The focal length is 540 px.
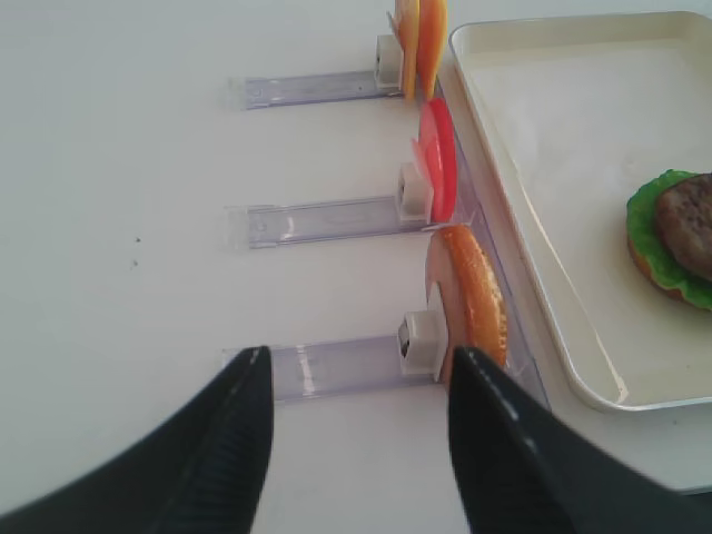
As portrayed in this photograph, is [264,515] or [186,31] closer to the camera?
[264,515]

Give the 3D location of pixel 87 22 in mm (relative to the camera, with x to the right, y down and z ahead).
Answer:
(-267, -218, 545)

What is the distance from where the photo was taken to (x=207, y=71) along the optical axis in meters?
0.500

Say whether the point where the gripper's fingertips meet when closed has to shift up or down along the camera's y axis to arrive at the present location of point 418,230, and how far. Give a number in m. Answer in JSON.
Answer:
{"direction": "up", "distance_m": 0.037}

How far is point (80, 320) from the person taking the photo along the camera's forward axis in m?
0.348

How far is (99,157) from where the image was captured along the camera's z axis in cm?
43.4

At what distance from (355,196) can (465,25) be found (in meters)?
0.213

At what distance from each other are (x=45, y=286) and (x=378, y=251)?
0.223 meters

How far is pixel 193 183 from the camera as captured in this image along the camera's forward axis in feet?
1.373

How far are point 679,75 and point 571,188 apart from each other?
0.600ft

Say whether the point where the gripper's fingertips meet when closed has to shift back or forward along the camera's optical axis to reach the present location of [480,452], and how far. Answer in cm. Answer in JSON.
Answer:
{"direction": "back", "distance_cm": 2.6}

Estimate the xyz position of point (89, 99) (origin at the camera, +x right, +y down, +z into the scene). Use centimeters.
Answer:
(-23.1, -12.4, 47.5)

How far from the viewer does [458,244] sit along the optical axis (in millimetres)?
269

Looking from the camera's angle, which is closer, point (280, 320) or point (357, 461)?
point (357, 461)

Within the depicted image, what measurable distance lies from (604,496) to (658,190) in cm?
37.1

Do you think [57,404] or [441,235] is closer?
[441,235]

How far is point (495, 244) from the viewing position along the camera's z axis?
0.383 meters

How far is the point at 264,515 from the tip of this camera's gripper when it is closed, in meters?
0.203

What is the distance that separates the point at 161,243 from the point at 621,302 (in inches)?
12.34

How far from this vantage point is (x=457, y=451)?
0.111m

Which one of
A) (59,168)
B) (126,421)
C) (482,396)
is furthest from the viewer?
(59,168)

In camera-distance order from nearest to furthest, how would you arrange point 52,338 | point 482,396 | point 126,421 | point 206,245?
point 482,396, point 126,421, point 52,338, point 206,245

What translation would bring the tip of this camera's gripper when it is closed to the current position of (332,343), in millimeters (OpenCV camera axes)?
(-17, 34, 218)

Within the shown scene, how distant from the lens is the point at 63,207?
15.87 inches

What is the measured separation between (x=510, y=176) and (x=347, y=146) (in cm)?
13.1

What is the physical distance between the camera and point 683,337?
0.345 metres

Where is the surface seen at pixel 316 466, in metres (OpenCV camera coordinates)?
(-0.022, 0.121, 0.297)
